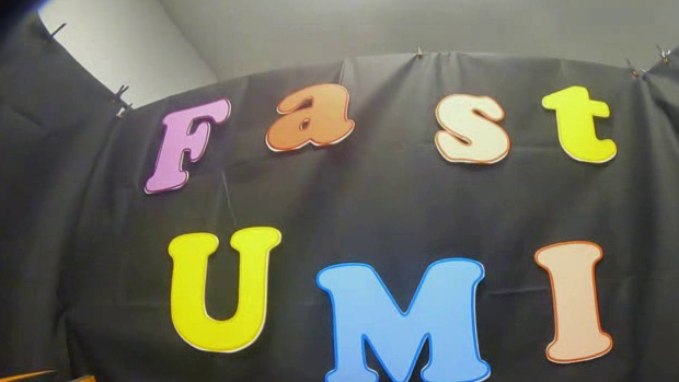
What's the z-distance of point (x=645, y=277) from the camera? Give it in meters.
0.511

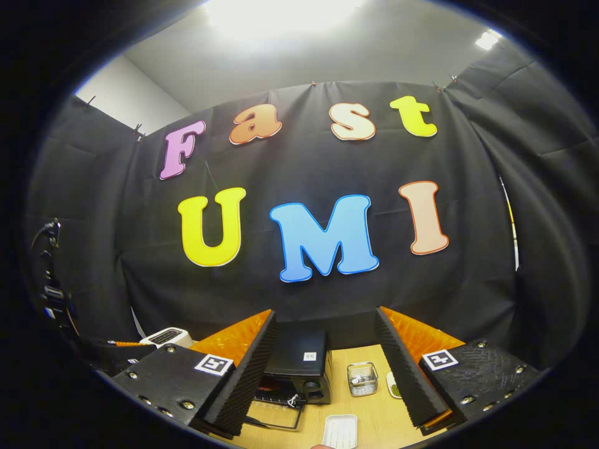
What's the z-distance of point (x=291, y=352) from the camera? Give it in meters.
0.394

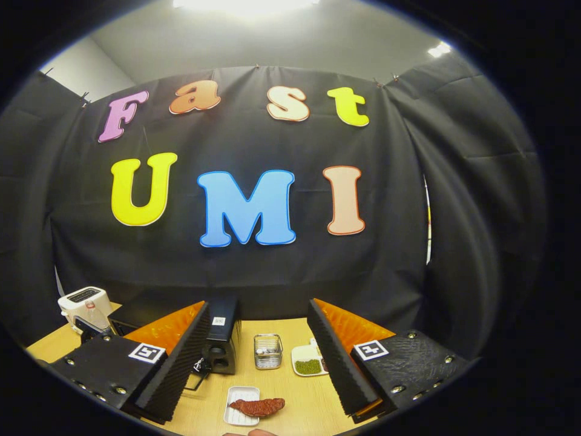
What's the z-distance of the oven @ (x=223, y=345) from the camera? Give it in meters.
0.306

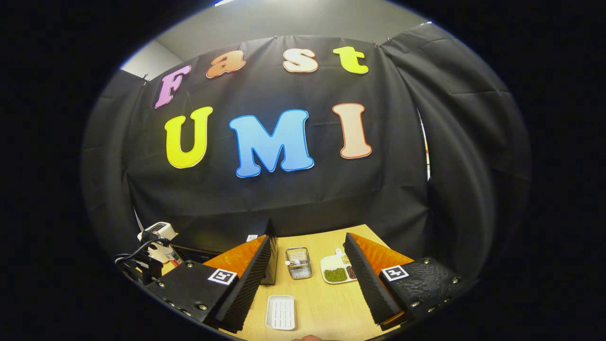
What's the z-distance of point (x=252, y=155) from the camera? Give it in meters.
0.572

